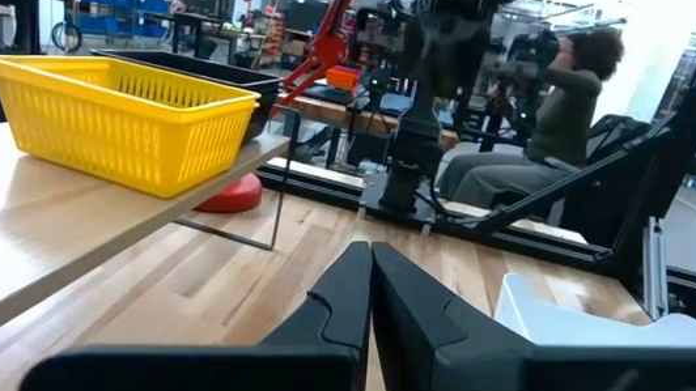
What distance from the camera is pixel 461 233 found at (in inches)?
26.83

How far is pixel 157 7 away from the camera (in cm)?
398.4

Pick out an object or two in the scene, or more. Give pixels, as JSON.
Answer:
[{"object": "seated person", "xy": [559, 94]}]

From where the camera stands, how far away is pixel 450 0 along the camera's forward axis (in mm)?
455

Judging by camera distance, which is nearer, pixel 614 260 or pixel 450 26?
pixel 450 26

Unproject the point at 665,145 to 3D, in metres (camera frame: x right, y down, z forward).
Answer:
(0.438, -0.069, 0.589)

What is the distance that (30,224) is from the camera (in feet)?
0.698

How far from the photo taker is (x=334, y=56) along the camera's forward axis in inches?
23.19

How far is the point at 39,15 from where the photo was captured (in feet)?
10.772

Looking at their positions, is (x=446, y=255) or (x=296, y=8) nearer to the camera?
(x=446, y=255)

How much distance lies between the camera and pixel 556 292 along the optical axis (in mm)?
579

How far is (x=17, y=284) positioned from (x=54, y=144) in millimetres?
153

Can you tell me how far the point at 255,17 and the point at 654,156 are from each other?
425.6 cm

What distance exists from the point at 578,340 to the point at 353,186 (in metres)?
0.439

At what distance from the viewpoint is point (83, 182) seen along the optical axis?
0.899 feet

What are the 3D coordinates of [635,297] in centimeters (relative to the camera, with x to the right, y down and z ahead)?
(40.7, 14.5, 60.8)

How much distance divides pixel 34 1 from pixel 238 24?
1.712m

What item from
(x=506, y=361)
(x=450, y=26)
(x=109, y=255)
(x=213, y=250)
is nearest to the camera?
(x=506, y=361)
